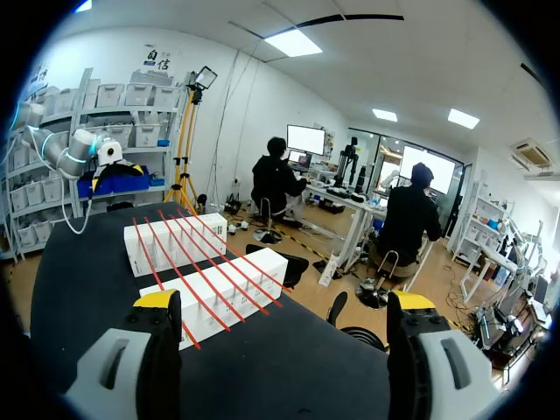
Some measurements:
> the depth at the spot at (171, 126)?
Depth: 1713 mm.
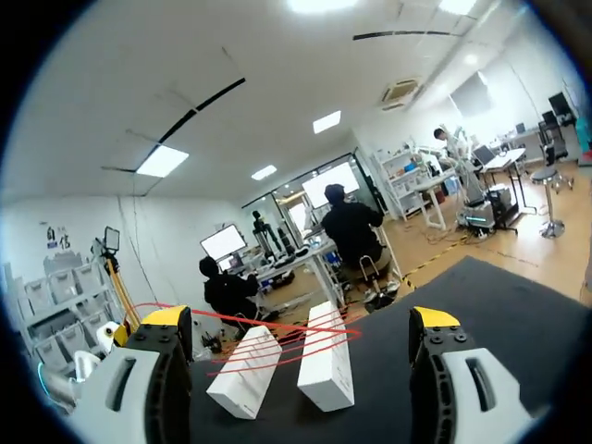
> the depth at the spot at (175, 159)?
Depth: 2189 mm.
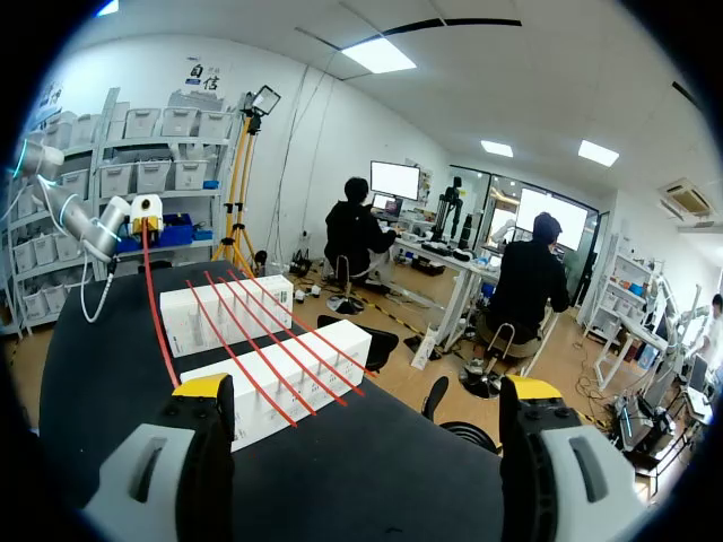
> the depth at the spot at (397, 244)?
Depth: 2015 mm.
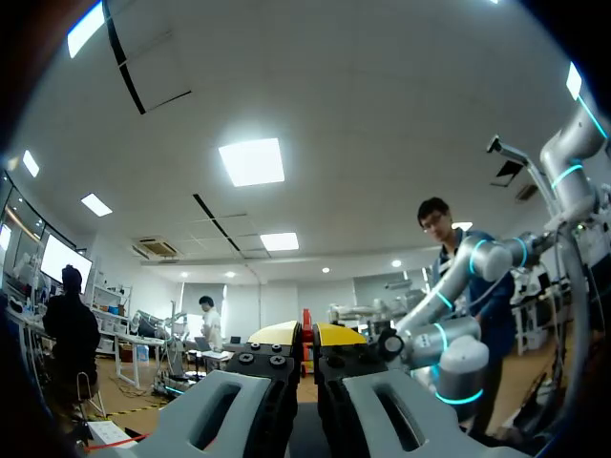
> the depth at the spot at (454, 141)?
Depth: 1581 mm.
